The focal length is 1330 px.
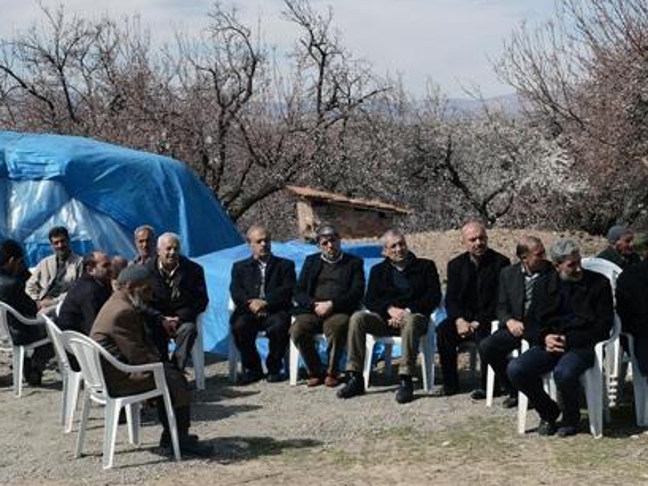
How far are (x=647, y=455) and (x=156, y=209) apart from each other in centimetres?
749

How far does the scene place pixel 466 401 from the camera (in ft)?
30.5

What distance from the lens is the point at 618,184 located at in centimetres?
2172

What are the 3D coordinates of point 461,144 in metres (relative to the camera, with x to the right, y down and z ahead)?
(2.79, -1.99, 26.93)

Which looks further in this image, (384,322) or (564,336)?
(384,322)

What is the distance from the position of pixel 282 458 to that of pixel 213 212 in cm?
701

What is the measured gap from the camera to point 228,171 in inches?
877

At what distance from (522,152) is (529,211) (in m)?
1.38

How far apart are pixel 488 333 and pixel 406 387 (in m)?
0.70

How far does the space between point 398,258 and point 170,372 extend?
8.39 feet

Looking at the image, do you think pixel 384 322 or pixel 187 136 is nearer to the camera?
pixel 384 322

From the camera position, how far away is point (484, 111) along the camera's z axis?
27.6 metres

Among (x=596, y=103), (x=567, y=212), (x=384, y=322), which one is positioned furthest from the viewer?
(x=567, y=212)

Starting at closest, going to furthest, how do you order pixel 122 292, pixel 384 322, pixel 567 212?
pixel 122 292 < pixel 384 322 < pixel 567 212

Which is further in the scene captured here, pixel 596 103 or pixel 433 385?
pixel 596 103

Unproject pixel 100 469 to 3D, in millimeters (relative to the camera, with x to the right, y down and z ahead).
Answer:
(-1276, 1294, 7538)

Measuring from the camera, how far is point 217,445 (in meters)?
8.14

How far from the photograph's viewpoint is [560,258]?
8199 millimetres

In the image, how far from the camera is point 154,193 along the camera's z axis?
552 inches

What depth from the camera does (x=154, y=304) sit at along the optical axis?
1003cm

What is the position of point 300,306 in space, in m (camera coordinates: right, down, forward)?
(-0.18, 0.48, 10.15)

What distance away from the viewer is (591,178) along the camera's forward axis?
21758 mm

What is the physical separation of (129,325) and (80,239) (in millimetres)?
5900
